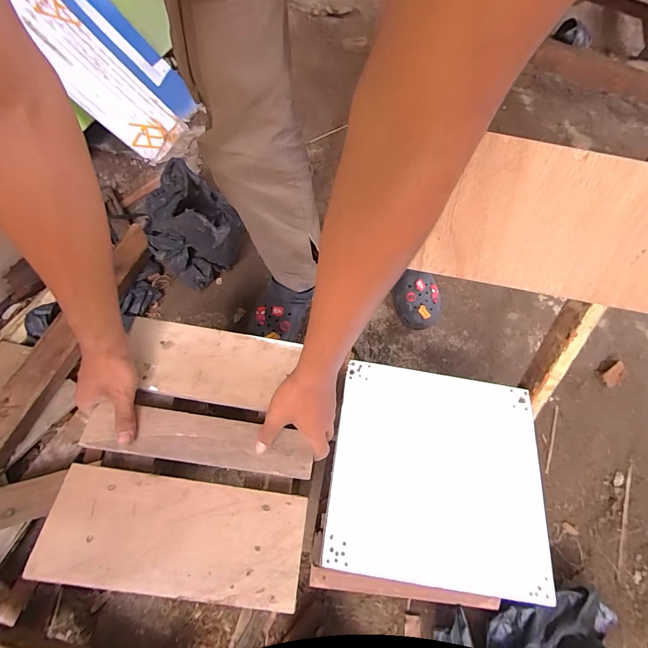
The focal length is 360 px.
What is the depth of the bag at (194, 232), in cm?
80.5
